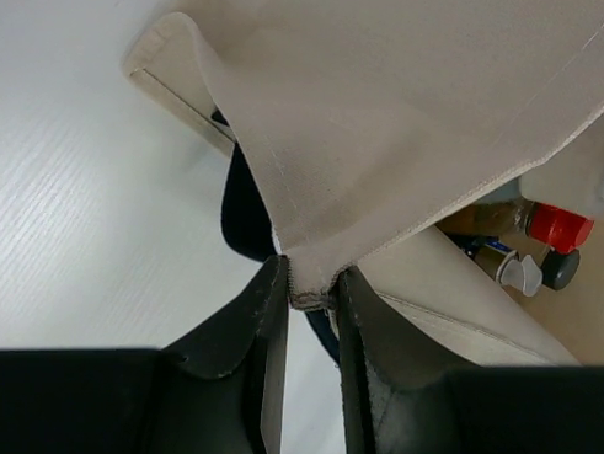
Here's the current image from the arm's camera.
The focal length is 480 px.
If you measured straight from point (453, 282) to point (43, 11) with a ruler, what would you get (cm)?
23.4 cm.
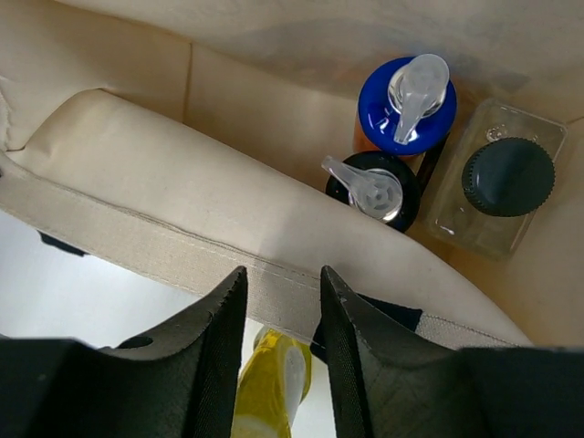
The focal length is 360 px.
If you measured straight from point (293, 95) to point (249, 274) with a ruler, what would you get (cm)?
23.3 cm.
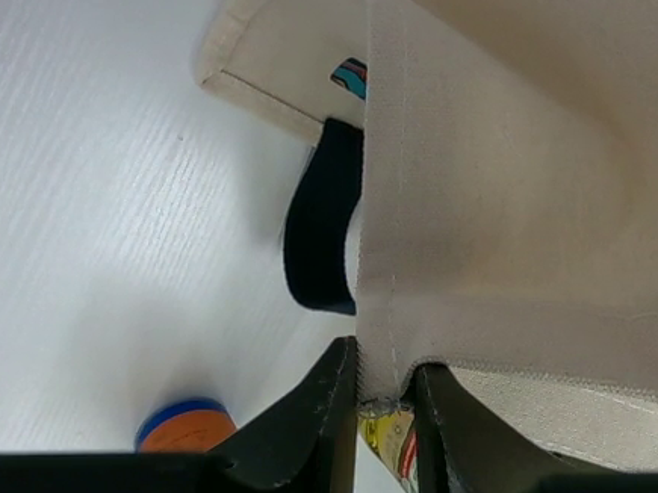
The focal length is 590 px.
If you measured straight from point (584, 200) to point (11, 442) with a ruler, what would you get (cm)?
28.9 cm.
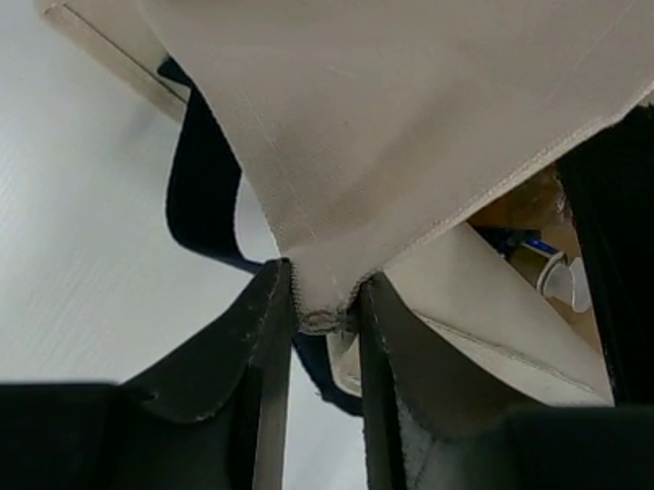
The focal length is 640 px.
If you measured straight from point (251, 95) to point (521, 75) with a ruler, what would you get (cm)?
6.6 cm.
